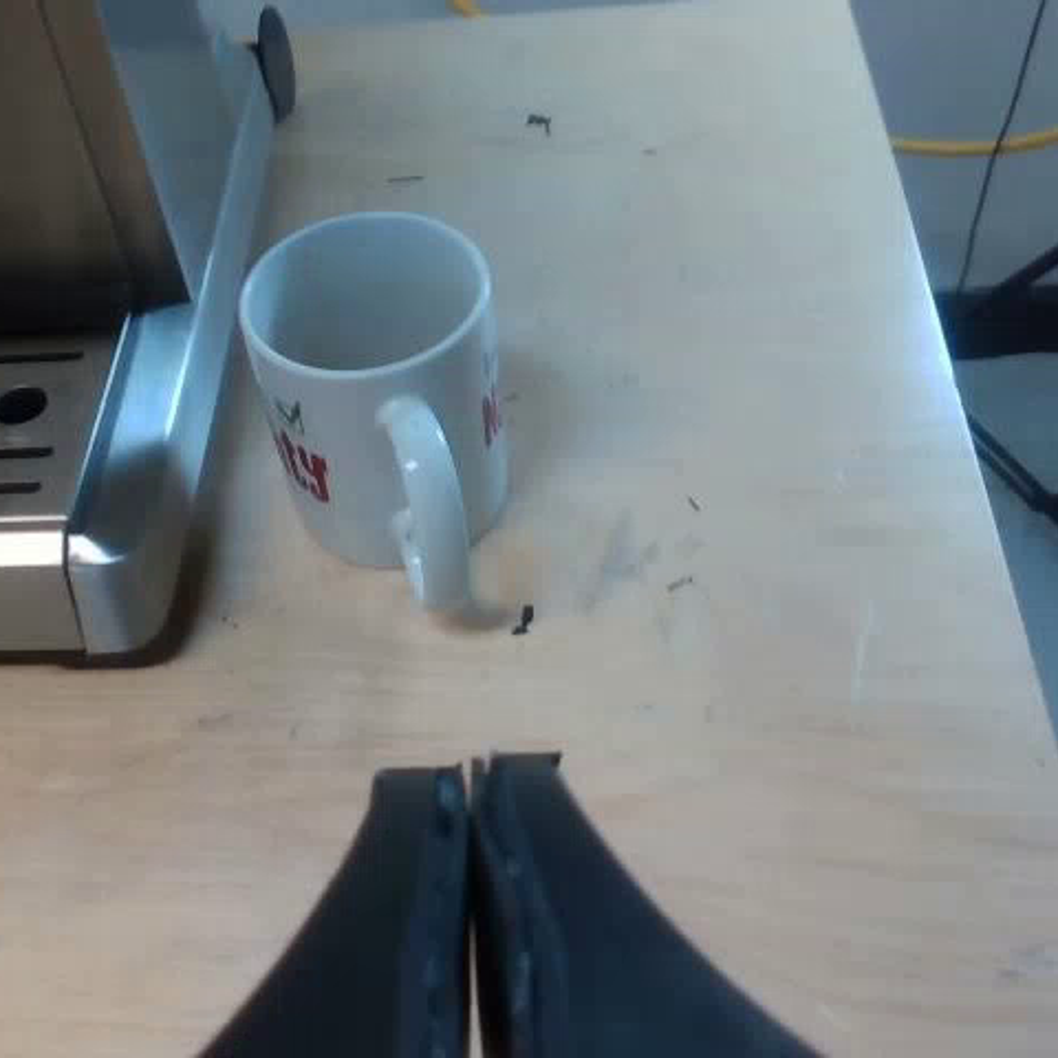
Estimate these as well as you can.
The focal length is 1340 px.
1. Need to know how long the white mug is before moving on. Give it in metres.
The maximum extent of the white mug is roughly 0.121 m.
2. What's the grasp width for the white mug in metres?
For the white mug, the width is 0.078 m.
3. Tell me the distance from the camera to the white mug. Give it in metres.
The distance between the lens and the white mug is 0.411 m.
